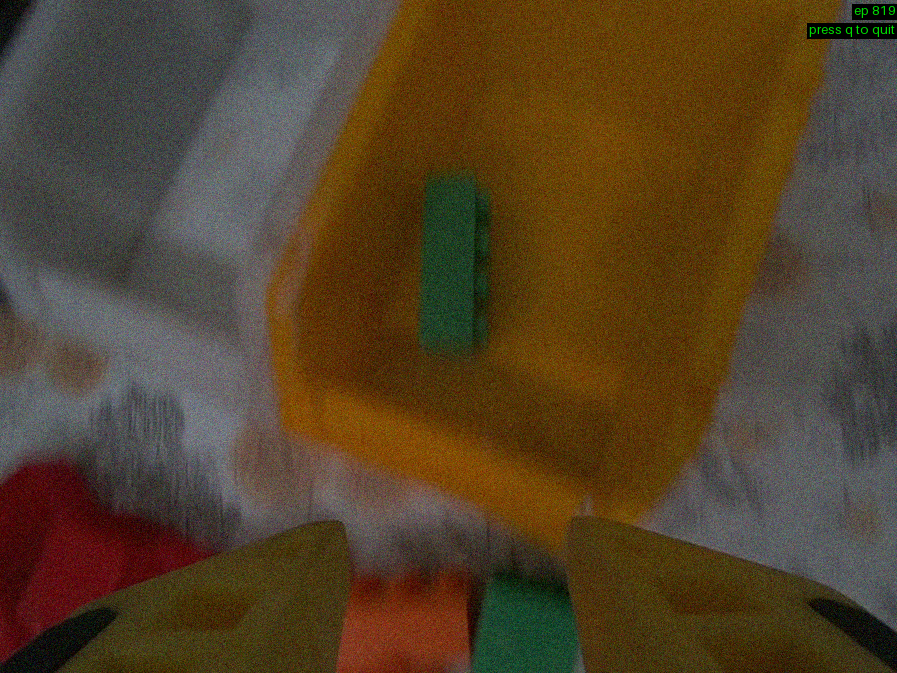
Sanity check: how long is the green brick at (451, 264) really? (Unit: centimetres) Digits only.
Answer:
6.5
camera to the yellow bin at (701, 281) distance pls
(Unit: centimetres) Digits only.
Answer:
15.8
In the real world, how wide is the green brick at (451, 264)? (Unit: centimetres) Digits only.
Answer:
2.4
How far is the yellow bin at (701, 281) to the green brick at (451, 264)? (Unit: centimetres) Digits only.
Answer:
8.1
